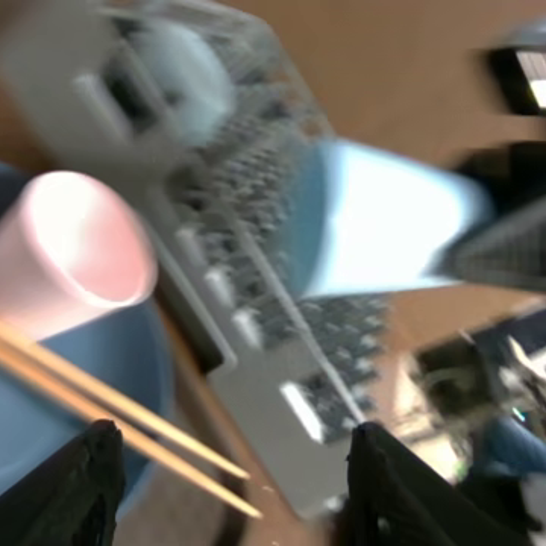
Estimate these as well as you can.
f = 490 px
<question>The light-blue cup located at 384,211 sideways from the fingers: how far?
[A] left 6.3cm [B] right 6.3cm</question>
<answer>[B] right 6.3cm</answer>
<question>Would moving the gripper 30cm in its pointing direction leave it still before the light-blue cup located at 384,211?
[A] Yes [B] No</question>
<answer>[B] No</answer>
